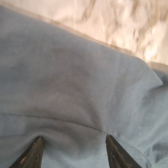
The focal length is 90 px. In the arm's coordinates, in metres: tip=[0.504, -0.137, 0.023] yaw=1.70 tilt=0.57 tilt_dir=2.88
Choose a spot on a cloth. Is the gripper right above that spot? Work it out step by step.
Cloth: pixel (43, 72)
Going straight down, the gripper lands at: (72, 139)
Error right in the image ~ -0.031 m
Error up in the image ~ 0.065 m
Image right, in the arm's axes = (cos(yaw), sin(yaw)) = (cos(1.70), sin(1.70)) = (-0.129, 0.992)
Image up, in the arm's axes = (-sin(yaw), cos(yaw)) = (-0.992, -0.129)
Move = error right * image right + error up * image up = -0.031 * (-0.129, 0.992) + 0.065 * (-0.992, -0.129) = (-0.060, -0.039) m
Target = tip + move = (0.504, -0.137) + (-0.060, -0.039) = (0.444, -0.176) m
Distance to move = sqrt((-0.060)**2 + (-0.039)**2) = 0.072 m
Lined up (within 0.02 m)? 0.072 >= 0.02, so no
